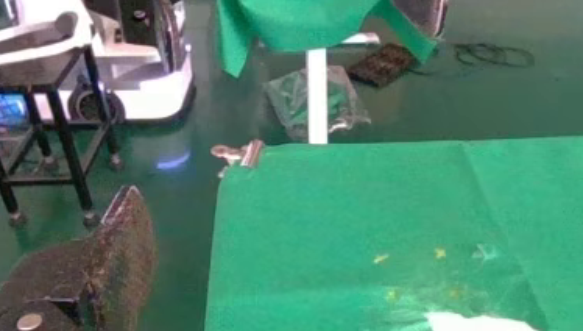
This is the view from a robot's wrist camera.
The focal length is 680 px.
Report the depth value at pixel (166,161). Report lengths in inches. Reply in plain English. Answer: The z-distance from the camera to pixel (166,161) is 86.0 inches.
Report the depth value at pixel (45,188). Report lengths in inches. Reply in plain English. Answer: The z-distance from the camera to pixel (45,188) is 82.5 inches.
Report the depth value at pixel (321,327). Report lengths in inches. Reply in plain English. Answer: The z-distance from the camera to pixel (321,327) is 25.7 inches.
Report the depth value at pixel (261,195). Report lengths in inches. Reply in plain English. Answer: The z-distance from the camera to pixel (261,195) is 32.7 inches.
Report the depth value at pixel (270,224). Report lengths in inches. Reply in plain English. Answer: The z-distance from the camera to pixel (270,224) is 30.9 inches.
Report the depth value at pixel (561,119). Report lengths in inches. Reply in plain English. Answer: The z-distance from the camera to pixel (561,119) is 87.9 inches.
